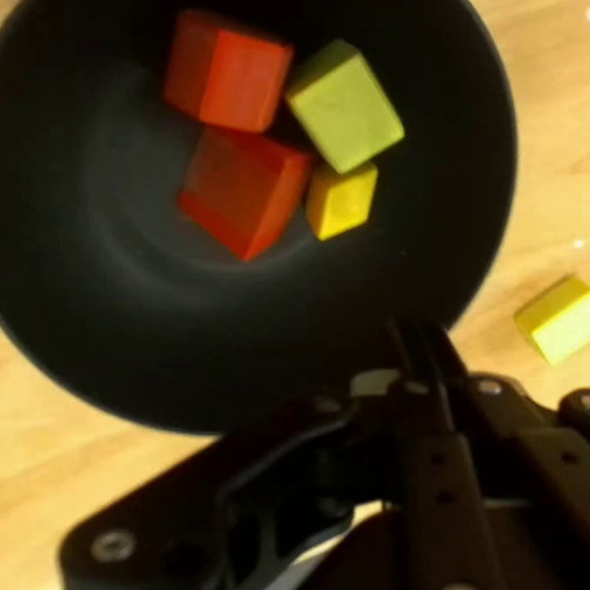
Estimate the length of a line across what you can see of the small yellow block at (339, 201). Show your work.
Physical span ≈ 2.6 cm
Edges: (306, 205), (372, 199)
Apparent span = √((372 - 306)² + (205 - 199)²) = 66 px
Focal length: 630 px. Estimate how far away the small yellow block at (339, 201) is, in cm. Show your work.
Depth = focal length · physical span / apparent span = 630 · 2.6 / 66 = 24.8 cm
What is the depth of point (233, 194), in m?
0.227
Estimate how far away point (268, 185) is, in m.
0.217
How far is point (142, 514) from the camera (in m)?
0.090
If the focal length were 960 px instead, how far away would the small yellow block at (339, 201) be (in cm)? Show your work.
Depth = focal length · physical span / apparent span = 960 · 2.6 / 66 = 37.8 cm
